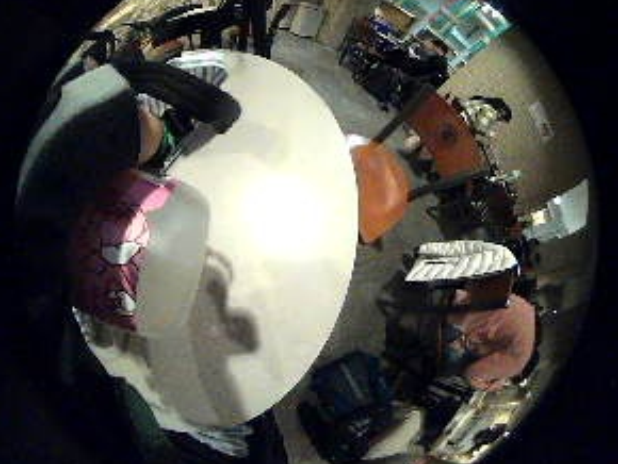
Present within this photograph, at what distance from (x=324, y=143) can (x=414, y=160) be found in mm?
1786

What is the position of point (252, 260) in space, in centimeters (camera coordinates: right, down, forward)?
(-5.3, 2.7, 14.6)

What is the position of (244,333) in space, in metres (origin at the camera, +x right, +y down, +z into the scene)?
(-0.061, 0.096, 0.129)

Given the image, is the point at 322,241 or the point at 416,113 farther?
the point at 416,113

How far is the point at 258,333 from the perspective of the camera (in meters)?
0.133

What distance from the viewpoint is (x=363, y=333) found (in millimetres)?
959

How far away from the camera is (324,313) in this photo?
15.5 cm

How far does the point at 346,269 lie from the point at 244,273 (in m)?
0.105

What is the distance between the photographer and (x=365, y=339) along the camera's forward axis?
3.136 feet

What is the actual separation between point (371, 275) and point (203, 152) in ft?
3.684

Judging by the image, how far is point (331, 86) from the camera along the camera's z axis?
131.3 centimetres

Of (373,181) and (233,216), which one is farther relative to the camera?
(373,181)

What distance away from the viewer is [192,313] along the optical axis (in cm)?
11.9

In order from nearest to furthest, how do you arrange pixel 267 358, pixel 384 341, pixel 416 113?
pixel 267 358
pixel 416 113
pixel 384 341

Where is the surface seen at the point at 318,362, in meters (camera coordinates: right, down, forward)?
(0.065, 0.836, 0.844)

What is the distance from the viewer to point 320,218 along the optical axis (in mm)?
173

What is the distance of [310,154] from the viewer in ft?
0.608

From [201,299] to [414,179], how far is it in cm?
178.8

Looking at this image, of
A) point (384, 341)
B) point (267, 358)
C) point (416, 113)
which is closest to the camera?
point (267, 358)

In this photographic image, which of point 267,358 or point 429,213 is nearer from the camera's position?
point 267,358

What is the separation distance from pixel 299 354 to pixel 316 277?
0.272 feet

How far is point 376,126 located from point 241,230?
174.4cm

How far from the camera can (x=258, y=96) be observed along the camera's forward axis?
18.4 cm
